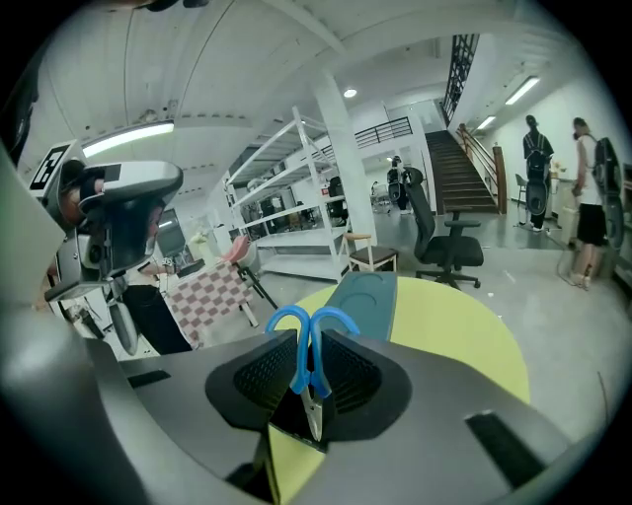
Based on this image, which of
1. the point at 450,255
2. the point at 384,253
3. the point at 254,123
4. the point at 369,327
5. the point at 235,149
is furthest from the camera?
the point at 235,149

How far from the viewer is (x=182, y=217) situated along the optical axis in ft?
12.019

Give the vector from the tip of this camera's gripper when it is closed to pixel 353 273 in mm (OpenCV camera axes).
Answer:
(117, 0, 307)

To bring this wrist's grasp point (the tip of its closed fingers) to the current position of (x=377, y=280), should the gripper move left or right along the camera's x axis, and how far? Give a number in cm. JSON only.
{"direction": "right", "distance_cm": 16.4}

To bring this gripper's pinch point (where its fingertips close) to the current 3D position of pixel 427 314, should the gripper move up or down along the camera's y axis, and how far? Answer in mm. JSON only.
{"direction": "down", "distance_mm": 86}

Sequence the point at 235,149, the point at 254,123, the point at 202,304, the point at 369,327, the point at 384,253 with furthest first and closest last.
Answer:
the point at 235,149 → the point at 254,123 → the point at 384,253 → the point at 202,304 → the point at 369,327

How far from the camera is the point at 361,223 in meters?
1.684

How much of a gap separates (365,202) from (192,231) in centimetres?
499.9

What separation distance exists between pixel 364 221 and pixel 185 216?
5.176m

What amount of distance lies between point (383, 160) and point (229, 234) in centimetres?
688.2

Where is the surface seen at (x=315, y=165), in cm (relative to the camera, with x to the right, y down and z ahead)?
(1.0, -93.8, 140.3)

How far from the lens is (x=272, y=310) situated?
164.4cm

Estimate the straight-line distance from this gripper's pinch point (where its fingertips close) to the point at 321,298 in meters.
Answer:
0.364

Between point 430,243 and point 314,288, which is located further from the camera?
point 314,288

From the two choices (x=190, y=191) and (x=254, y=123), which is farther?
(x=190, y=191)

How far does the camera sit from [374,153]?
17.441 feet

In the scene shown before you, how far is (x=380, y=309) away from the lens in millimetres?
263

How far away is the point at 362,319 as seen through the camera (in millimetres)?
255

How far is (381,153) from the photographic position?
16.751 feet

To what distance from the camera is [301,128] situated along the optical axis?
1.106m

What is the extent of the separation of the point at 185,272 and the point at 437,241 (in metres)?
2.358

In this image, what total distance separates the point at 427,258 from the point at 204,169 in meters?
4.516

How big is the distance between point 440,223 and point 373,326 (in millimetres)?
2900

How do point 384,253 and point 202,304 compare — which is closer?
point 202,304

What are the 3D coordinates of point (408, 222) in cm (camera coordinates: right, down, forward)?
(195.2, -68.6, 275.5)

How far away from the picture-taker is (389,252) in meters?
1.263

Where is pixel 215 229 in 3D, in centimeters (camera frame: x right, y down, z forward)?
(-325.8, -86.0, 433.8)
